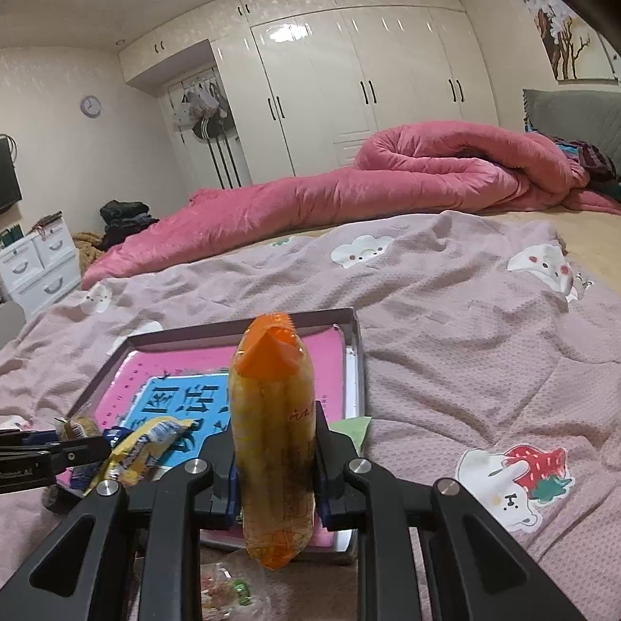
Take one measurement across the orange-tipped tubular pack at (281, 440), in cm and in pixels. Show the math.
Actual size ≈ 2.4 cm
Endpoints: (234, 442), (314, 440)
Size in the image = √((314 − 234)² + (442 − 440)²) = 80 px
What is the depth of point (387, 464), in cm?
17.5
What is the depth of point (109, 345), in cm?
41.4
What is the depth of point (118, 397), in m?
0.311
